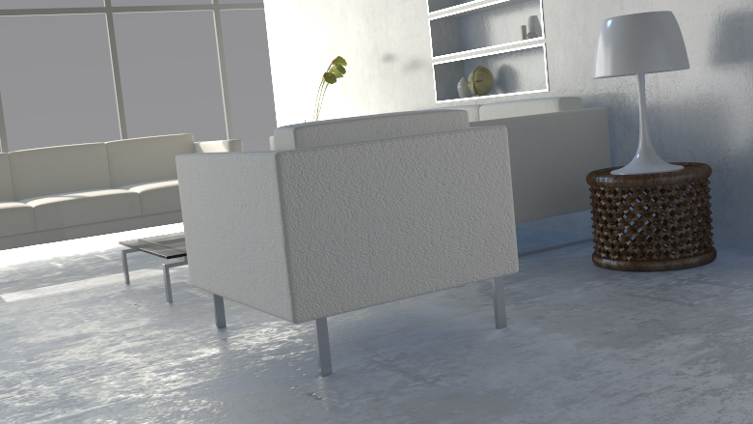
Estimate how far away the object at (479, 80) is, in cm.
474.2
